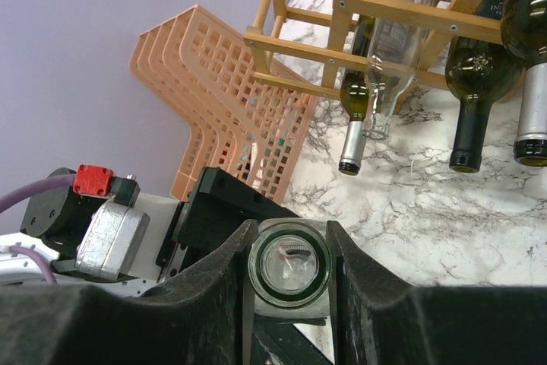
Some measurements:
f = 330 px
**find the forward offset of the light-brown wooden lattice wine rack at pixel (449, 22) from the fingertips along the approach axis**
21.3 centimeters

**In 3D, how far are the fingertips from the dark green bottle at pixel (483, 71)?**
28.5 centimeters

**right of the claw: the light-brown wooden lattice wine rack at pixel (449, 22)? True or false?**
True

